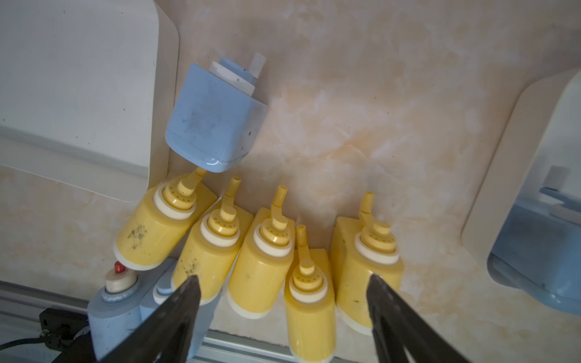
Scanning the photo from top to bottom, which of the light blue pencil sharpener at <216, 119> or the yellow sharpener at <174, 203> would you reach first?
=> The light blue pencil sharpener.
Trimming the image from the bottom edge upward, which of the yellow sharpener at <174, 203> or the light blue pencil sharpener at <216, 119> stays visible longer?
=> The light blue pencil sharpener.
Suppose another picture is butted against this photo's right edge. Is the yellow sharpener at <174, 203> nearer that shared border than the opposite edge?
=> No.
